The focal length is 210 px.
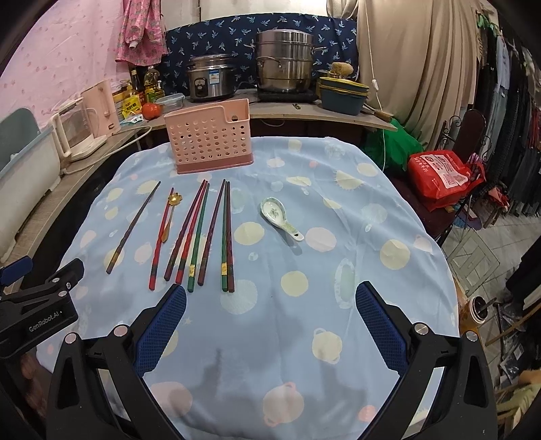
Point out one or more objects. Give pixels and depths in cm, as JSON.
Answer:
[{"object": "white spoon", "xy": [282, 218], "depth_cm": 33.6}, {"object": "blue cloth", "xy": [304, 355], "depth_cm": 19.3}]

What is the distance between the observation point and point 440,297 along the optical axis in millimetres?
212

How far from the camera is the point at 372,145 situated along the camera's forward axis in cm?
88.8

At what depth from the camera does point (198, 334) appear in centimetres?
20.8

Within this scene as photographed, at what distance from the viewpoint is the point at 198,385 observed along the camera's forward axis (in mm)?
165

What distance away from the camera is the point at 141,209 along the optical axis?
357mm

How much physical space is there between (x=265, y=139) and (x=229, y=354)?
48.1cm

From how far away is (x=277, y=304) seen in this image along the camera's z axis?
0.779 ft

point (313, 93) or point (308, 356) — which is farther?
point (313, 93)

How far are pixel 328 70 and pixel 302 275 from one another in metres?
1.211

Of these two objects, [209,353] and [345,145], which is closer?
[209,353]

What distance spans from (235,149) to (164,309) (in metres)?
0.414

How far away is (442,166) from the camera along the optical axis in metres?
0.767

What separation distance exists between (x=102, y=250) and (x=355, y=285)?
416mm

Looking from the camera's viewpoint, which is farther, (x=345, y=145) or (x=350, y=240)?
(x=345, y=145)

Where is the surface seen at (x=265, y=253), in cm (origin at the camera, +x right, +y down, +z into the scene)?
(-0.9, 3.6, 29.0)

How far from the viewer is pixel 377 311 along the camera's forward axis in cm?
8.1

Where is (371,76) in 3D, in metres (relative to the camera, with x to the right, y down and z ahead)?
(0.561, -0.854, 0.858)
